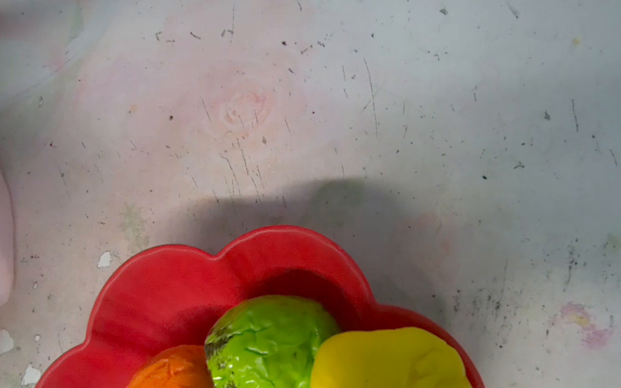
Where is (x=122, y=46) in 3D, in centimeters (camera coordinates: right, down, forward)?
(-14.3, -10.4, 31.2)

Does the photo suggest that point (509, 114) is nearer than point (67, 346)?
Yes

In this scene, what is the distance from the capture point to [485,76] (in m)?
0.235

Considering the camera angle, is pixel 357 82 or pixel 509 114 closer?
pixel 509 114

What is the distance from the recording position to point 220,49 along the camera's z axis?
28.9 centimetres

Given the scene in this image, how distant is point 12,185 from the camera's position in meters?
0.311

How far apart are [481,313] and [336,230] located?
3.87 inches

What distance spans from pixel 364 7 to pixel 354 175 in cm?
11.1

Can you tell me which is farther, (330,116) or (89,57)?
(89,57)

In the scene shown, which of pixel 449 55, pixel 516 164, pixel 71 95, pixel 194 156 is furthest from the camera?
pixel 71 95

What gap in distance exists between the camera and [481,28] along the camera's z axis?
0.795 feet

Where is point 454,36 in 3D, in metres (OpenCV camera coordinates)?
(0.094, -0.093, 0.245)

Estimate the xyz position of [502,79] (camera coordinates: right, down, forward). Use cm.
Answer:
(12.0, -6.6, 23.1)

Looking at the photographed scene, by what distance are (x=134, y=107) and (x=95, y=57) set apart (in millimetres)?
57

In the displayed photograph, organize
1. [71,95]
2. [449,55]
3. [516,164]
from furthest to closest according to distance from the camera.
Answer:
[71,95], [449,55], [516,164]

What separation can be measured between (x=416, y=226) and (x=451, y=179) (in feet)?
0.113

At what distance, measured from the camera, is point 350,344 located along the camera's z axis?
0.444 ft

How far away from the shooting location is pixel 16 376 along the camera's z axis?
0.893ft

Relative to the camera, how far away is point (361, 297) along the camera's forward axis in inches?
6.94

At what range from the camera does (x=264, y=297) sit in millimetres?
186

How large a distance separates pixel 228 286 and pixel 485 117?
0.182 meters

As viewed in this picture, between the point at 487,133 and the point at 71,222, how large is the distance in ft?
0.982

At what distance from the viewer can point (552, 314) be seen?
0.194m
